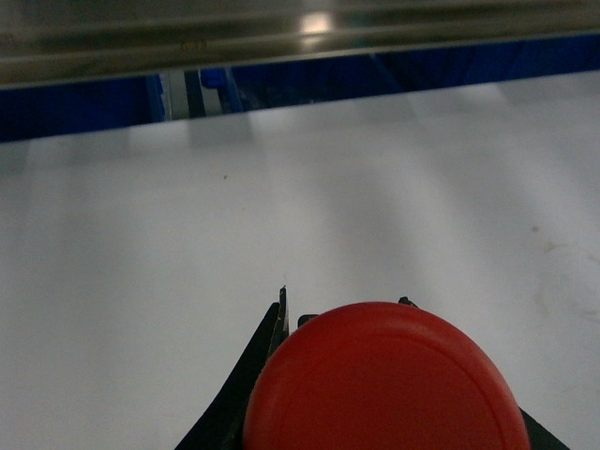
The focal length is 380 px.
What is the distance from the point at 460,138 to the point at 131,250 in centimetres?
30.0

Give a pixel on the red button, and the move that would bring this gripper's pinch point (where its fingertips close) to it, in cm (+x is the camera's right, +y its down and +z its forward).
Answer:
[384,374], offset (0.3, -0.1, -4.4)

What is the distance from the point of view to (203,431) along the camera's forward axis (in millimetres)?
62

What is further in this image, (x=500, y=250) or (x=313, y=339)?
(x=500, y=250)

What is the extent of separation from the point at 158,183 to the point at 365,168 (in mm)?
169

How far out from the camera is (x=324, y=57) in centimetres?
27.3

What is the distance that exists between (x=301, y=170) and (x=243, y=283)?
11.0 cm

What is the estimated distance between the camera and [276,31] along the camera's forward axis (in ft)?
0.82

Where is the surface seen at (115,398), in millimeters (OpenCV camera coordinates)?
(-113, 99, 221)

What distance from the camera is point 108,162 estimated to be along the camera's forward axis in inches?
11.94

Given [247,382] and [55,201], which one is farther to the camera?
[55,201]

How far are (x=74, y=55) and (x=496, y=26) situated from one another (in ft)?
1.00

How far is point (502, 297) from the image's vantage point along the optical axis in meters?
0.28

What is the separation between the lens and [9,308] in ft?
0.79

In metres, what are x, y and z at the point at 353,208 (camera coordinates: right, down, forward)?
(0.037, -0.019, 0.302)

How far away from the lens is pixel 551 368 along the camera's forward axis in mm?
252

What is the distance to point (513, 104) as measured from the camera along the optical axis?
0.39m

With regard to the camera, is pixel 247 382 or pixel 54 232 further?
pixel 54 232
